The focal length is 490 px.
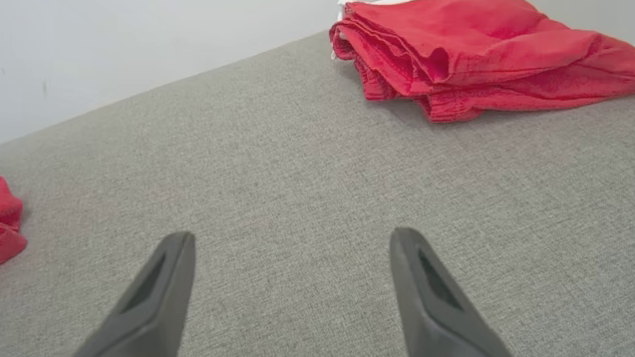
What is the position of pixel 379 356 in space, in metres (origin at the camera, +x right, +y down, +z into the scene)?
(0.025, 0.070, 0.186)

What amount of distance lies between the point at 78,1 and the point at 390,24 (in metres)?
0.438

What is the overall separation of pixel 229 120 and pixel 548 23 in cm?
23.9

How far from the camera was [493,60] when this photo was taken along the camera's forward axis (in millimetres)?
271

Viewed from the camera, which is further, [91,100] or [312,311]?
[91,100]

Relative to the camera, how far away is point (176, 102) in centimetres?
42.5

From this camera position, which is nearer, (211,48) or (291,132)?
(291,132)

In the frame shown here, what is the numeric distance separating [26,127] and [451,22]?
0.554m

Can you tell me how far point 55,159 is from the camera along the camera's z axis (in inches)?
14.69

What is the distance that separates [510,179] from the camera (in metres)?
0.248

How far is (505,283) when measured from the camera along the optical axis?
0.661 feet

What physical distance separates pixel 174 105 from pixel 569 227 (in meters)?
0.319

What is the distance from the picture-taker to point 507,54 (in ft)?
0.901

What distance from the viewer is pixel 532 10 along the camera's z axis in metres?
0.359

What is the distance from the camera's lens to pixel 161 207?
28.1 cm

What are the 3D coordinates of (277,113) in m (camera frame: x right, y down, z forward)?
(-0.029, -0.046, 0.351)

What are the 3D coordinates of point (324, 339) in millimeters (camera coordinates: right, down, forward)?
(3, 67, 196)

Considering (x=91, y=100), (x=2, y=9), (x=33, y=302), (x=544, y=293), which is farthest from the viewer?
(x=91, y=100)

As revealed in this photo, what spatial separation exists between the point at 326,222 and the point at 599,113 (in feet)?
0.563

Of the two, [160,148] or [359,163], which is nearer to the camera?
[359,163]

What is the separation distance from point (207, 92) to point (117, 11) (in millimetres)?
267

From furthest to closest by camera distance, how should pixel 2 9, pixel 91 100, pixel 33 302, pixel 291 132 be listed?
1. pixel 91 100
2. pixel 2 9
3. pixel 291 132
4. pixel 33 302

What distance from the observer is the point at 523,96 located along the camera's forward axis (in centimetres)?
28.5
